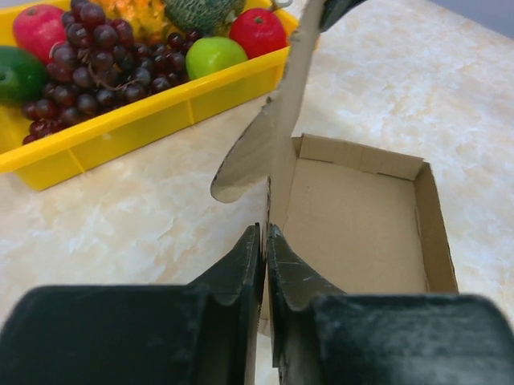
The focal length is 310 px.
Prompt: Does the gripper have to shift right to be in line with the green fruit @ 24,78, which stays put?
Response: No.

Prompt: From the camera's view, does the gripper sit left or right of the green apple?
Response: Right.

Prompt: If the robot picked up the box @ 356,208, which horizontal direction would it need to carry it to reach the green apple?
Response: Left.

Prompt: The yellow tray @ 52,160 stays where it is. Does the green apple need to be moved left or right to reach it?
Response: Left.

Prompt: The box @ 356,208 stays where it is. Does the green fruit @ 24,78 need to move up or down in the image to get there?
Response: Down.

